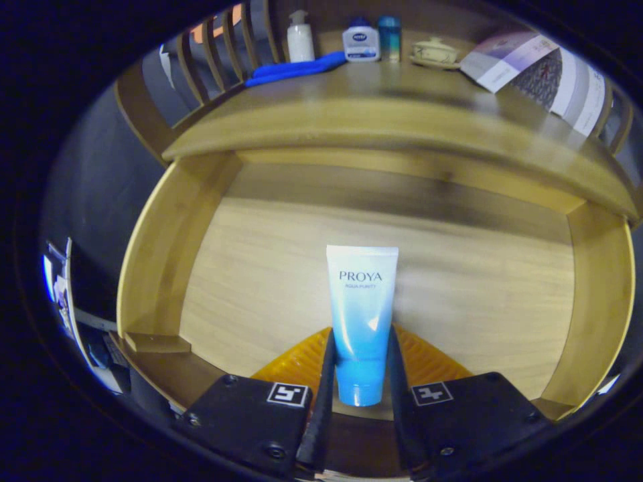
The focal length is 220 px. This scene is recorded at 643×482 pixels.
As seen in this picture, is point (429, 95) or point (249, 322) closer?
point (429, 95)

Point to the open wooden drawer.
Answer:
(159, 255)

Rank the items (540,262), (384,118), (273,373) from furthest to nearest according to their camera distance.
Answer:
(540,262) > (384,118) > (273,373)

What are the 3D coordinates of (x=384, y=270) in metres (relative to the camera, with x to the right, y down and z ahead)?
(0.034, 0.019, 0.114)

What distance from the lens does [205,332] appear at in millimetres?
212

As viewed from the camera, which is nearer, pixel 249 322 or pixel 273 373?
pixel 273 373

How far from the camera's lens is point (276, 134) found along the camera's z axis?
0.132 meters

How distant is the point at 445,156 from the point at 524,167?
0.111 m

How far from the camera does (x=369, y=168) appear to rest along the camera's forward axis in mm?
245

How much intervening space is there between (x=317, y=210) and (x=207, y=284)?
0.565 ft

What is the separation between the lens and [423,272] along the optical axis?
7.32 inches

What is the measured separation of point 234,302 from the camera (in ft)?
0.718

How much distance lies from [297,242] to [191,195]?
155mm

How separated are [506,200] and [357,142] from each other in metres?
0.217

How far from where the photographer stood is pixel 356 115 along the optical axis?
0.122m

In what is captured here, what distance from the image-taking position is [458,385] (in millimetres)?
51

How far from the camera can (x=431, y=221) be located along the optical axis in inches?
8.05

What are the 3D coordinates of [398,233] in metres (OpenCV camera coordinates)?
(0.077, -0.008, 0.209)
